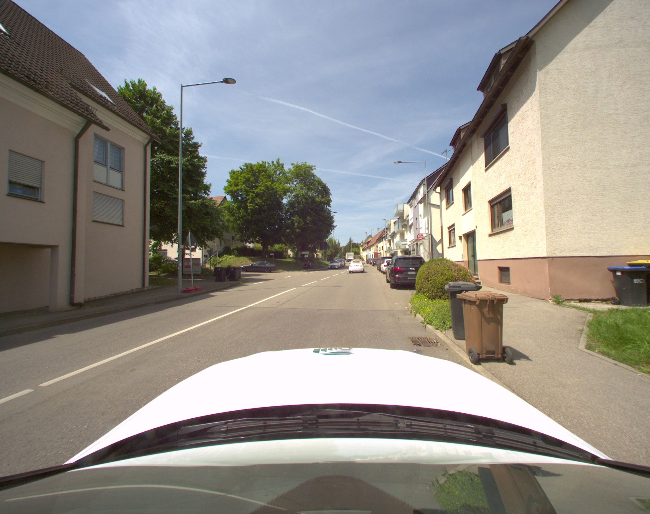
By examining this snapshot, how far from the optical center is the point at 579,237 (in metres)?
6.43

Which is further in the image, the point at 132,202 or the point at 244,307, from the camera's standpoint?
the point at 132,202

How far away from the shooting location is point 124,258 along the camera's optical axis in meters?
12.5

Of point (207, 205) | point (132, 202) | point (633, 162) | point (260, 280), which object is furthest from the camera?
point (260, 280)

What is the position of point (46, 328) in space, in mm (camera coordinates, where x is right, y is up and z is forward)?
(-6587, -1679, 5650)

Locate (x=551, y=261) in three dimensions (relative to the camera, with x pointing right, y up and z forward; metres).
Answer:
(5.94, -0.16, 6.49)

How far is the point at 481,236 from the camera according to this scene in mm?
11082

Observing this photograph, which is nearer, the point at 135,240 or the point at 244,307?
the point at 244,307

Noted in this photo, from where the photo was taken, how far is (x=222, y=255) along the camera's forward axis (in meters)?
39.1

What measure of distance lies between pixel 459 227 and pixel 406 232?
23.2 metres

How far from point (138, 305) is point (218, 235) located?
12.2m

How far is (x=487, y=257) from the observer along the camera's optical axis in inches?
412

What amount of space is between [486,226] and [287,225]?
30.5 metres

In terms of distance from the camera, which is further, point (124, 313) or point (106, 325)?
point (124, 313)

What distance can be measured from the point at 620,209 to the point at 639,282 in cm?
193

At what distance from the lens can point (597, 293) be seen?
6323 mm

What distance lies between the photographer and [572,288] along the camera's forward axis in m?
6.40

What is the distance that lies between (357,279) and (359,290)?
19.5 ft

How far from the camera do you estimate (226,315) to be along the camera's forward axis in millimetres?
6904

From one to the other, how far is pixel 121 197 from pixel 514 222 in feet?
57.1

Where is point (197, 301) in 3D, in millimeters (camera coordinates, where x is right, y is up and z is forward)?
(-4974, -1719, 9191)

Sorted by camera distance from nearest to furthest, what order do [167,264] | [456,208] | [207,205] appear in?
[456,208]
[207,205]
[167,264]

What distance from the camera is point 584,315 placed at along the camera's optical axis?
5.05 metres
